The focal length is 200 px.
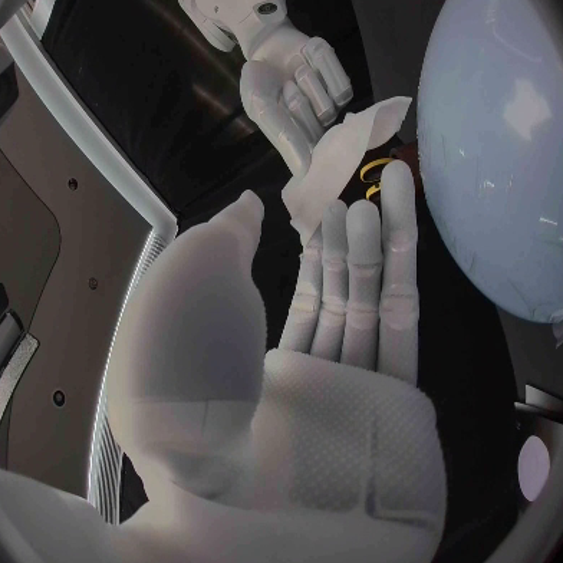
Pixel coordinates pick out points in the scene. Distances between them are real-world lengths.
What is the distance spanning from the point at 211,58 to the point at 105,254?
118.0 cm

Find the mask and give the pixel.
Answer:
[346,165]

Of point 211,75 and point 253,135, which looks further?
point 253,135

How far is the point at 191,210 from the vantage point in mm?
1493

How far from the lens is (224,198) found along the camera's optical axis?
4.143 ft

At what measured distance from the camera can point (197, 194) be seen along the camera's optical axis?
4.599ft

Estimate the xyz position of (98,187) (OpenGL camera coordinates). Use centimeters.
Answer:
(-124.9, 48.9, -89.2)

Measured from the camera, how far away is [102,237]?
0.935 meters

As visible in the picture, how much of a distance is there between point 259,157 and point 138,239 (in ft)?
3.351

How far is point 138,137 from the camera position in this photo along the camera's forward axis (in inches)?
39.05

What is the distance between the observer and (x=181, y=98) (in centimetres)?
85.0

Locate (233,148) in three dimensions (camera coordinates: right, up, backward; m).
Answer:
(-0.311, 0.697, -1.128)

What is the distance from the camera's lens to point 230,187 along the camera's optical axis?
1.265m

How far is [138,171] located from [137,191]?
0.148m

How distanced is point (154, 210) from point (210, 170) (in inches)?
22.55

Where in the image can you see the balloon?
[512, 155]

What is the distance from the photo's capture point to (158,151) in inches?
43.15

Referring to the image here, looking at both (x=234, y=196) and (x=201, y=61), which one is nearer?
(x=201, y=61)
